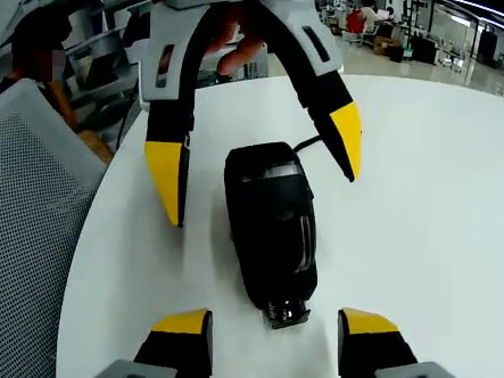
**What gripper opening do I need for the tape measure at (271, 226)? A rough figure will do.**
4 centimetres

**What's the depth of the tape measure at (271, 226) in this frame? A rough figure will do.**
11 centimetres

